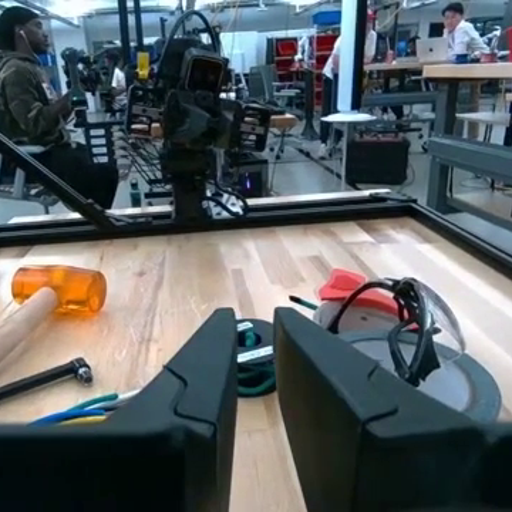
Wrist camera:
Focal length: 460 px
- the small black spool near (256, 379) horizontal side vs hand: Right.
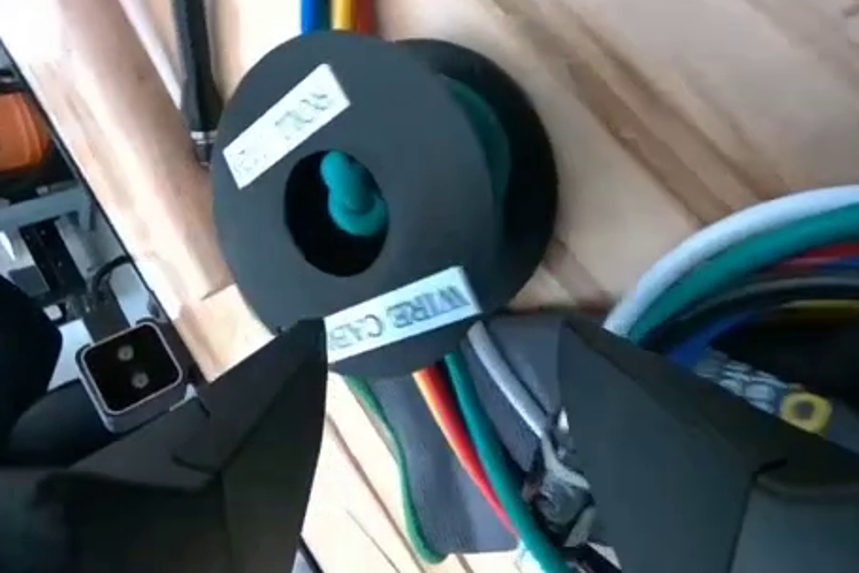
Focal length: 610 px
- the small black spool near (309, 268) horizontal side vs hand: Left.
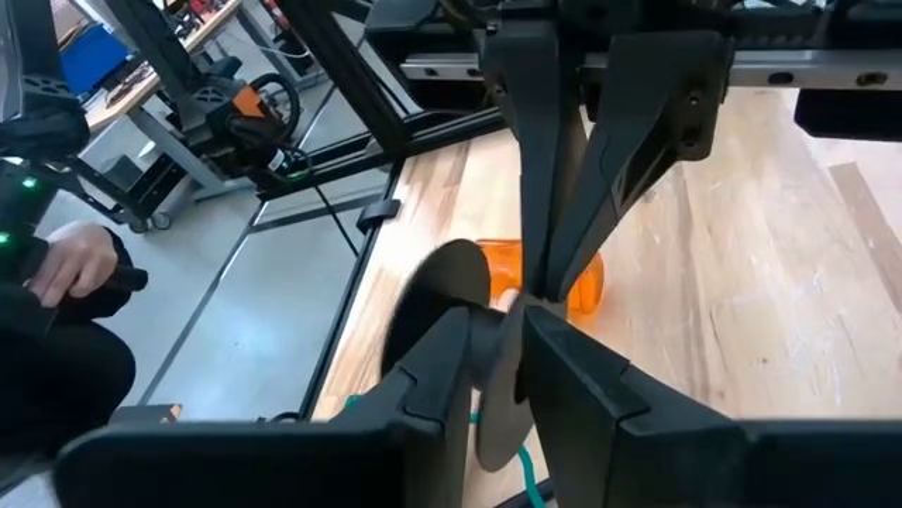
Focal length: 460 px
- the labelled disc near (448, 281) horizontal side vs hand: Left.
